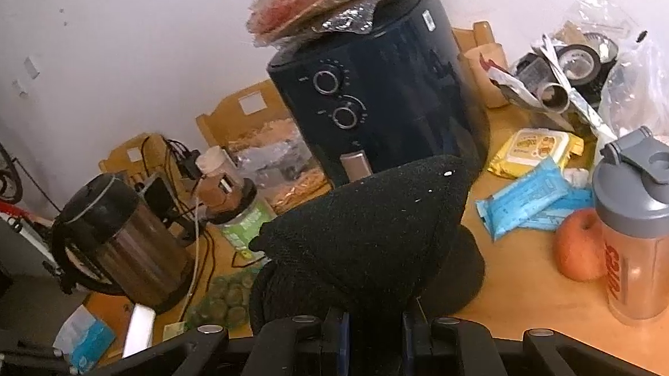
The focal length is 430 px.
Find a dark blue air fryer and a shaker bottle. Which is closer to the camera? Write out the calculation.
Dark blue air fryer: at (388, 97), depth ≈ 50.8 cm
Shaker bottle: at (645, 185), depth ≈ 25.6 cm
Depths: 25.6 < 50.8
Closer to the camera: shaker bottle
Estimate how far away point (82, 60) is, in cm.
109.4
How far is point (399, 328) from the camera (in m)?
0.12
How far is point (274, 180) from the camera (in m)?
0.83
